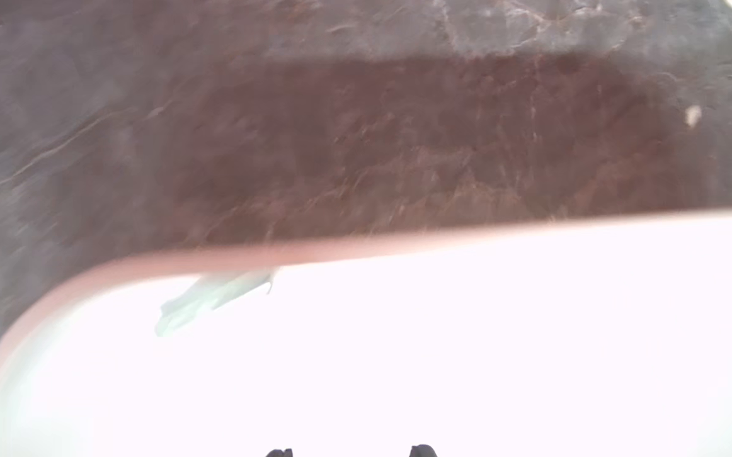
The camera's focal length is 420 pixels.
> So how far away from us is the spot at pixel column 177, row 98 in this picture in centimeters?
Roughly 15.6 centimetres from the viewpoint.
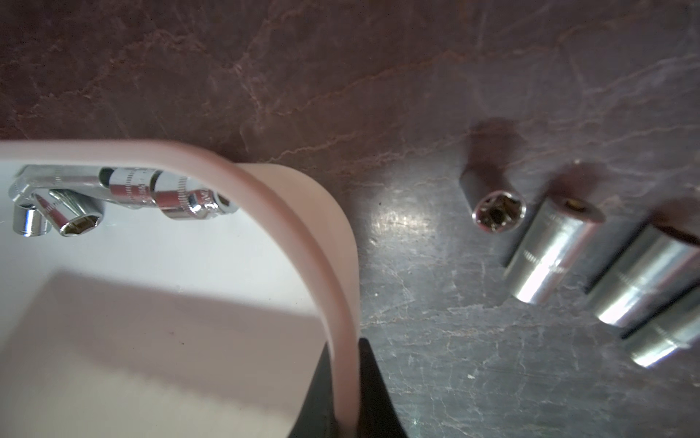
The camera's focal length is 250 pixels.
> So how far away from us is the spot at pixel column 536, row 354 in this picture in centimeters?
Roughly 16.2 centimetres from the viewpoint.
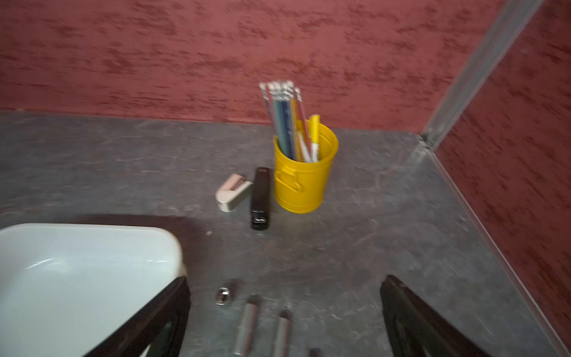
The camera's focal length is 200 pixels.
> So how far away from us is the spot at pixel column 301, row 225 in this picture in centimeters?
Roughly 33.6 centimetres from the viewpoint.
